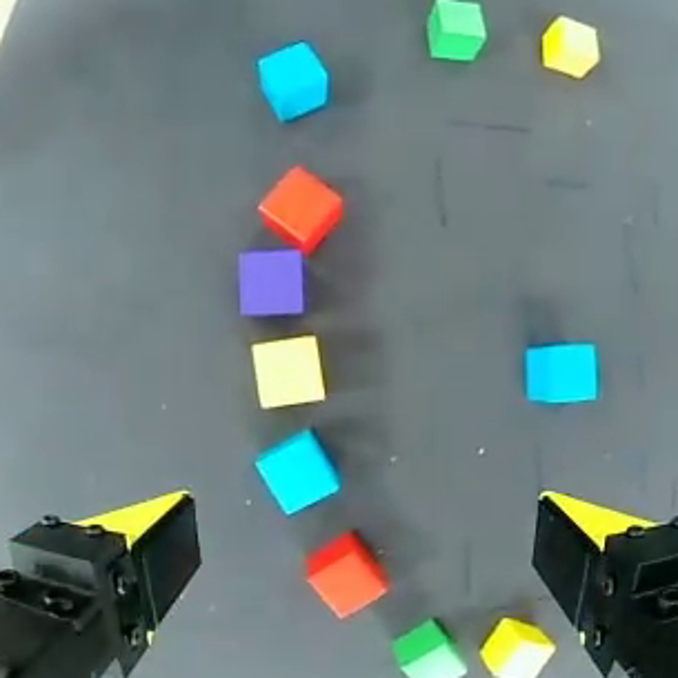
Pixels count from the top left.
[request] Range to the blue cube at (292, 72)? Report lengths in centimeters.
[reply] 22
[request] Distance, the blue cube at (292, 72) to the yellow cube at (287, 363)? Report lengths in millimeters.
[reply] 156
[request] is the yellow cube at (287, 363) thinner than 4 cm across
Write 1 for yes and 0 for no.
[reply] 1
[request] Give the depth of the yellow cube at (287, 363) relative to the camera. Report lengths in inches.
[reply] 8
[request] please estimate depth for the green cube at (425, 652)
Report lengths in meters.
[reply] 0.22
